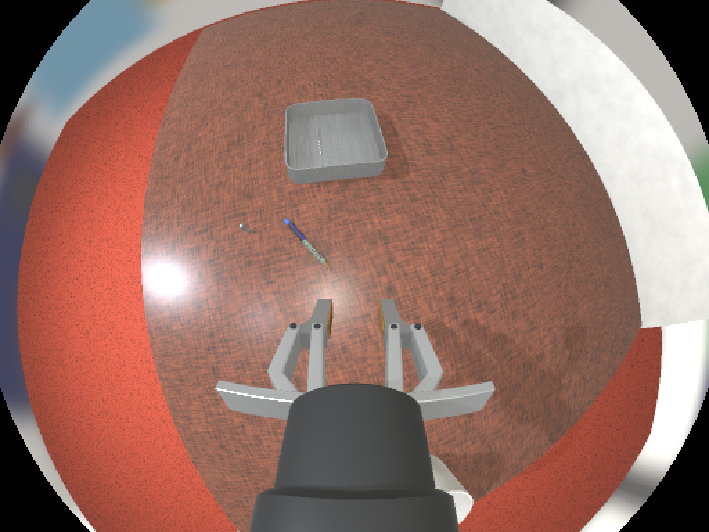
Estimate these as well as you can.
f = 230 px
the pencil at (x=306, y=243) depth (from camera) - 278 millimetres
the tray at (x=338, y=140) z-depth - 321 millimetres
pixel (x=164, y=186) distance from lens - 289 millimetres
relative depth pixel (x=374, y=147) wrt pixel (x=200, y=373) - 86 millimetres
pixel (x=407, y=125) or pixel (x=249, y=45) in front - pixel (x=407, y=125)
